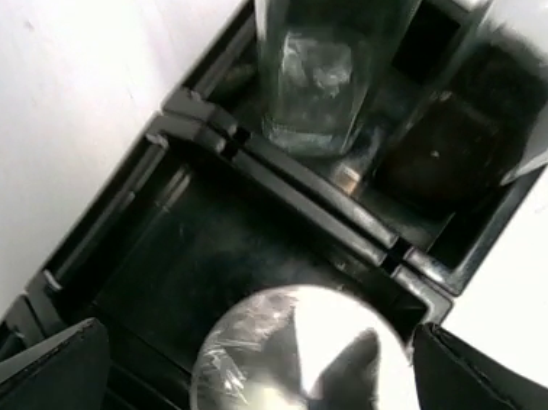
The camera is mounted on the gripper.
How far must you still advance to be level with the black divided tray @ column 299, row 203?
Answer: 10.4 centimeters
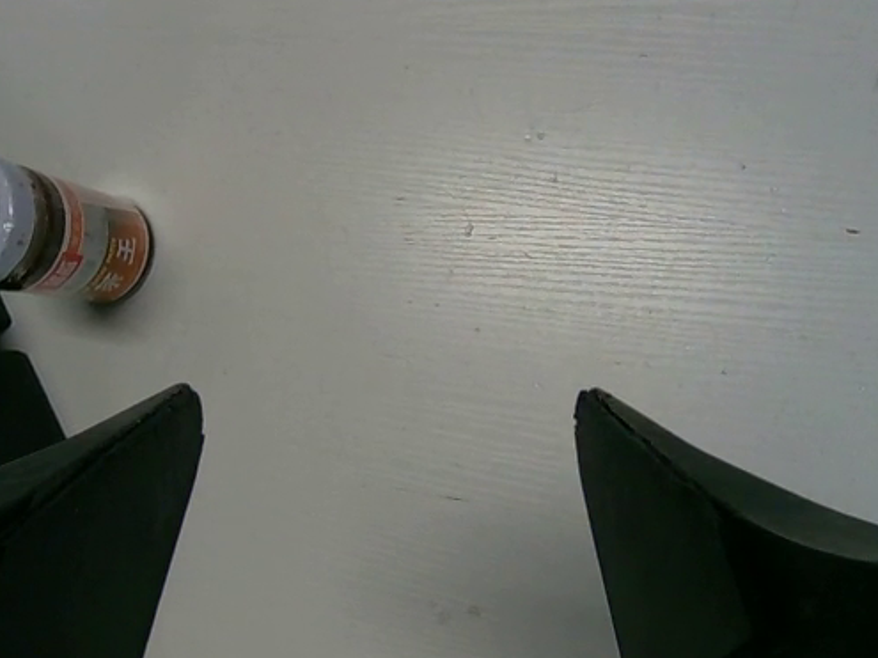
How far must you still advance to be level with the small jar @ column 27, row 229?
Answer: 14.7 centimeters
